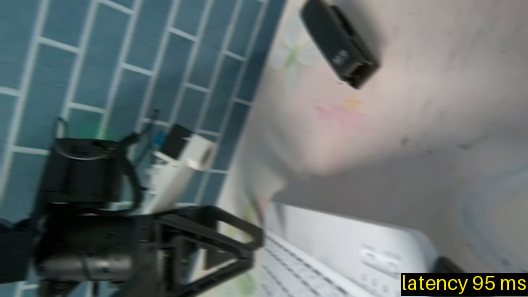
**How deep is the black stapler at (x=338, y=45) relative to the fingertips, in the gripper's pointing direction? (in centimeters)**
18.4 centimetres

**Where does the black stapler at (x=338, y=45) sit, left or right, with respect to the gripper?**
Right

